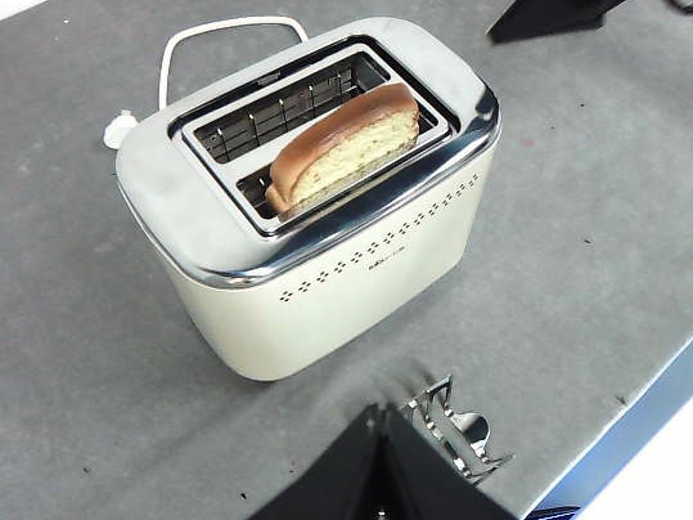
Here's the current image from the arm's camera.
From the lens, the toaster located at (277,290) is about thirty-six centimetres away.
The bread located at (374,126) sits thirty-five centimetres from the camera.
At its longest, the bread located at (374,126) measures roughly eleven centimetres.
